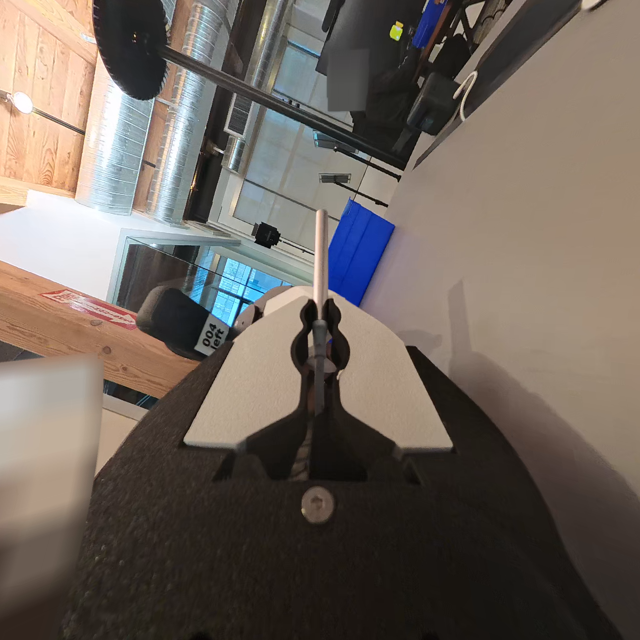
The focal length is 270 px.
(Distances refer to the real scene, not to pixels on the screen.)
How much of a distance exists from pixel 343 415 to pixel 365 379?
0.015 metres

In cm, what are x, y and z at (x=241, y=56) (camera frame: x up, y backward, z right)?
(387.5, -394.4, -114.8)

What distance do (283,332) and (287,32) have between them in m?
6.198

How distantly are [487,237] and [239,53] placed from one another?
5.439 meters

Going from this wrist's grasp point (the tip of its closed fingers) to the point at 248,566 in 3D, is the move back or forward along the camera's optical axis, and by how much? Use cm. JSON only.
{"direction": "back", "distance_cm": 10.2}

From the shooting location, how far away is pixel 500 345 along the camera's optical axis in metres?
0.144

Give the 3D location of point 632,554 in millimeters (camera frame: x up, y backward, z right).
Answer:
(-62, -71, 83)

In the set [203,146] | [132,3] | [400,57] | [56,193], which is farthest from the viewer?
[203,146]

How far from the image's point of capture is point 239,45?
3.788 m

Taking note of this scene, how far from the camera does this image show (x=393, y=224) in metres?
0.520

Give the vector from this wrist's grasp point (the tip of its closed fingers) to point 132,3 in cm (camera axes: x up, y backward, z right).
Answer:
(118.4, -86.9, -70.9)

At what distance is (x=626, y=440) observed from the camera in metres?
0.081

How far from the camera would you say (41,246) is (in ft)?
7.102

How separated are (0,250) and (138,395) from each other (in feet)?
5.253

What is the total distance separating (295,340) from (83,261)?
2874 mm

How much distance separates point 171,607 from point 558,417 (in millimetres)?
129

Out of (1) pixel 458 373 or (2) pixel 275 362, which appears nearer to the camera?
(2) pixel 275 362

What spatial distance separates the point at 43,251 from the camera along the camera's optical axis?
2173 mm

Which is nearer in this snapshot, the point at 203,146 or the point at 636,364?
the point at 636,364

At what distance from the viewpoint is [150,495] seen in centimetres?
5.4

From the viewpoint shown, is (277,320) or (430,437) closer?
(430,437)

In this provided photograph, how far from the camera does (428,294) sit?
0.843 ft

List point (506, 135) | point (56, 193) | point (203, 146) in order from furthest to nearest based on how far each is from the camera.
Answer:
1. point (203, 146)
2. point (56, 193)
3. point (506, 135)

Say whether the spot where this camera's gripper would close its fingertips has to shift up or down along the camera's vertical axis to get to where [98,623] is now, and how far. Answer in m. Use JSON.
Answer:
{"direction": "down", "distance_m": 0.051}

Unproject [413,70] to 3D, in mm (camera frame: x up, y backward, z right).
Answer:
(1718, -1846, 641)

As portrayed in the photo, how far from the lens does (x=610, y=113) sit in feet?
0.445

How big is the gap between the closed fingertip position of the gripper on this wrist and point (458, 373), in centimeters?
9.9
